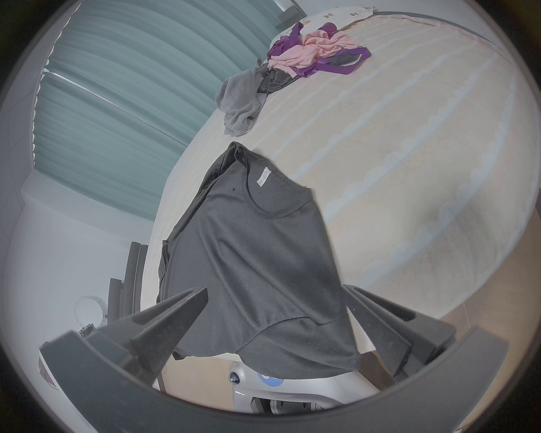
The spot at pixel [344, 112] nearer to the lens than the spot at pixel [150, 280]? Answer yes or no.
yes
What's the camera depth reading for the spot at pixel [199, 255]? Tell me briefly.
30cm, roughly.
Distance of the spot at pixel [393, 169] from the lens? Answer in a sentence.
That's 12cm.
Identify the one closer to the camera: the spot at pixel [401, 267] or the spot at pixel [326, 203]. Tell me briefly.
the spot at pixel [401, 267]
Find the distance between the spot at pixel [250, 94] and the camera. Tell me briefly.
Approximately 36cm.
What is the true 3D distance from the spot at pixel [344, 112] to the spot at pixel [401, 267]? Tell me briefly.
Somewhere around 22cm.
